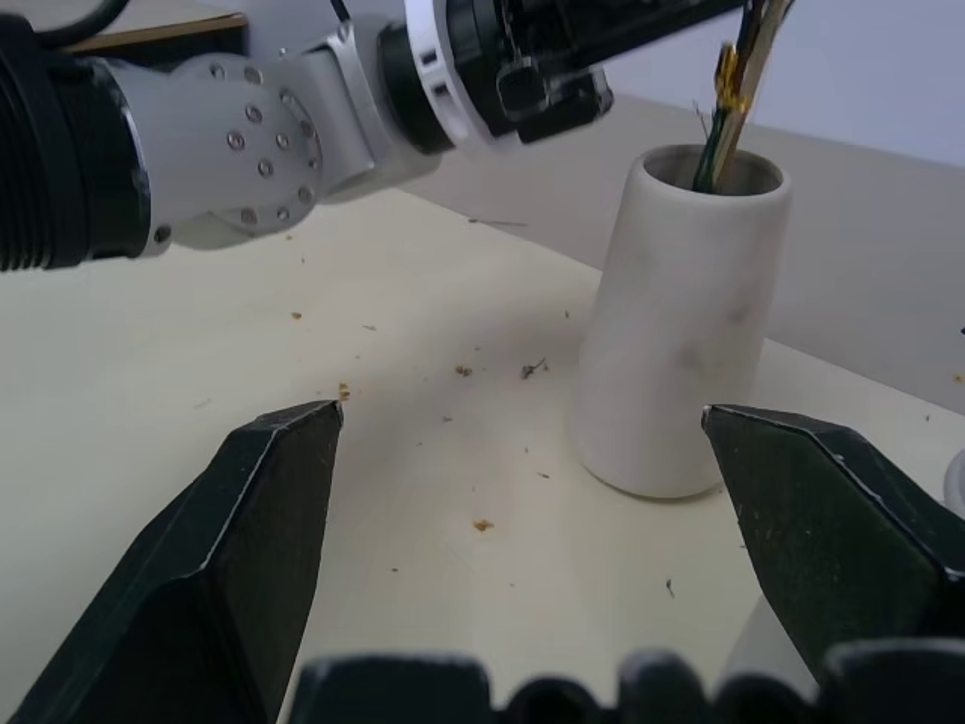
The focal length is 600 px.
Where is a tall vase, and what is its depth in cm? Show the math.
Pixel: (674, 340)
Endpoints: (598, 299), (761, 341)
Size in pixels = √((761 − 598)² + (341 − 299)²) = 168 px
True size ≈ 6.7 cm
Distance = focal length × true size ÷ size in pixels = 600 × 6.7 ÷ 168 = 23.9 cm
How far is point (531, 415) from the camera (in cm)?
31.7
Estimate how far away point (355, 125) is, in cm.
21.8
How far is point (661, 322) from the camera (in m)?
0.218
